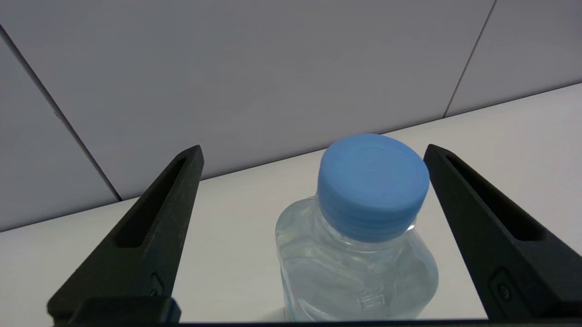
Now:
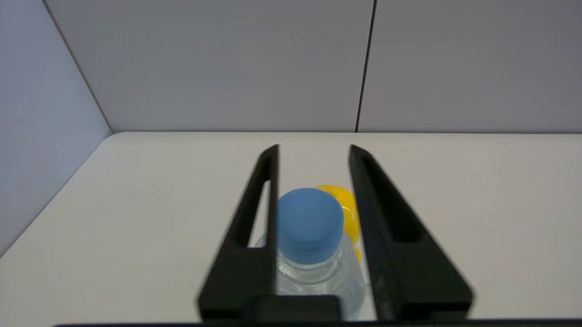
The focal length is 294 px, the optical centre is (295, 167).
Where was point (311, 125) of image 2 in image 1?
[33, 210]
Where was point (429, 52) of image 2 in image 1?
[161, 67]
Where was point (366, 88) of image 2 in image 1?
[89, 141]
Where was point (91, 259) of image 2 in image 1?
out of view
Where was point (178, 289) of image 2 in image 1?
out of view
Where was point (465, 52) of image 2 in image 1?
[221, 57]
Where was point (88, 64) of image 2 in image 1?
out of view
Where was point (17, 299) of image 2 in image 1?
out of view
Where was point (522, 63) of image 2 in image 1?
[313, 59]
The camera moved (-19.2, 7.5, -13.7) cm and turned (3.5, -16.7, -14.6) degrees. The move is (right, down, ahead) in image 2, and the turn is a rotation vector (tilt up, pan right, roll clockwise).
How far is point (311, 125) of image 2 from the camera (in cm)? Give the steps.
Same point in image 1: (33, 210)
Lens distortion: small
Without the rotation = (33, 210) rotated by (-3.5, 16.7, 14.6) degrees = (153, 173)
Disparity in x = 153 - 311 = -158 px
Pixels from centre = 153 - 295 = -142 px
Depth = (focal length × move right - pixels from centre × move ahead) / disparity = (294 × (-19.2) - (-142) × (-13.7)) / (-158) = (-5644.8 - 1945.4) / (-158) = -7590.2 / (-158) = 48.0 cm
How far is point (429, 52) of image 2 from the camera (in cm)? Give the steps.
Same point in image 1: (161, 67)
Lens distortion: small
Without the rotation = (161, 67) rotated by (-3.5, 16.7, 14.6) degrees = (279, 75)
Disparity in x = 279 - 429 = -150 px
Pixels from centre = 279 - 295 = -16 px
Depth = (focal length × move right - pixels from centre × move ahead) / disparity = (294 × (-19.2) - (-16) × (-13.7)) / (-150) = (-5644.8 - 219.2) / (-150) = -5864 / (-150) = 39.1 cm
